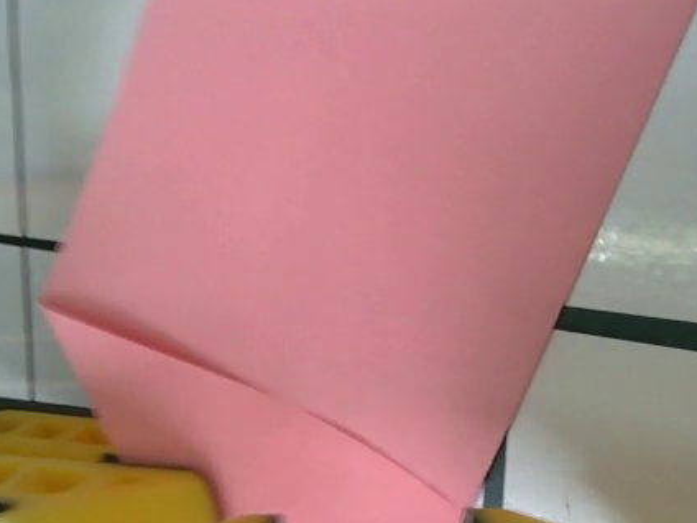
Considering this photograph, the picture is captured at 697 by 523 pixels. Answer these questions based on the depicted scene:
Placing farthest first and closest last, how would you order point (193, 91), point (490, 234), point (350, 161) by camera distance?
1. point (193, 91)
2. point (350, 161)
3. point (490, 234)

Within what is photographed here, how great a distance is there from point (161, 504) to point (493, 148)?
0.294 ft

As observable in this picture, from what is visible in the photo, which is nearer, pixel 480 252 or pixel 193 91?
pixel 480 252

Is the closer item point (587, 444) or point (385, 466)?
point (587, 444)

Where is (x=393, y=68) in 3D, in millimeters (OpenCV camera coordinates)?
(8, -35, 121)

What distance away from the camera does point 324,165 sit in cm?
13.4

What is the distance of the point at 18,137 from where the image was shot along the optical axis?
0.24 metres

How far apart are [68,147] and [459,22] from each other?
0.15 m

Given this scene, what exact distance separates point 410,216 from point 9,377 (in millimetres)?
213

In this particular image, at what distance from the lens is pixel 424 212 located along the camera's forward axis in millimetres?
118

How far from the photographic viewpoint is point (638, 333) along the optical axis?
93mm

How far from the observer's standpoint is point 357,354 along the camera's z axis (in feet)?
0.43

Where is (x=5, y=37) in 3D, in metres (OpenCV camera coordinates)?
(-0.124, -0.081, 0.242)

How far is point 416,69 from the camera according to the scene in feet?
0.39

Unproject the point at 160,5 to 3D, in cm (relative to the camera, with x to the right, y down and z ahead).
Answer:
(-4.8, -6.4, 16.9)

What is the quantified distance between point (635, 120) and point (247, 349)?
93 mm

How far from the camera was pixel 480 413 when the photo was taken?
11.1 centimetres

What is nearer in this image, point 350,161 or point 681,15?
point 681,15

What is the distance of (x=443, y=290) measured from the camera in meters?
0.12

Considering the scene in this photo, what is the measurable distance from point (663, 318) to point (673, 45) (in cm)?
3.7

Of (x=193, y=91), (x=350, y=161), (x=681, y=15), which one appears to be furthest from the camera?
(x=193, y=91)

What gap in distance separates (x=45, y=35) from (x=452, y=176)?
16.8 centimetres

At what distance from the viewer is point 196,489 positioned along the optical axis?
12.9cm
